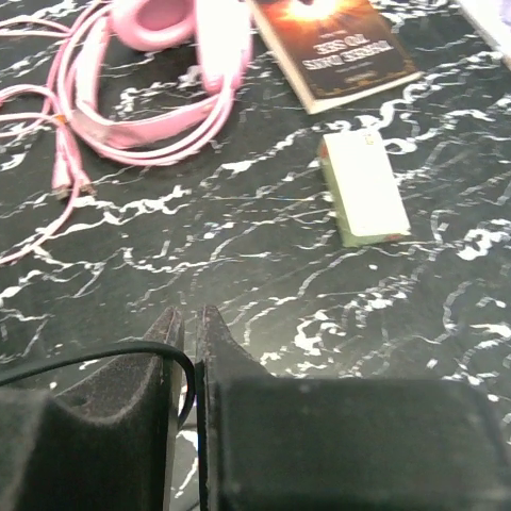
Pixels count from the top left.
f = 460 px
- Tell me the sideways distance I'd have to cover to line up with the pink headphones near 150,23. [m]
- 0.053 m to the left
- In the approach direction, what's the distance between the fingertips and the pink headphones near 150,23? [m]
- ~0.429 m
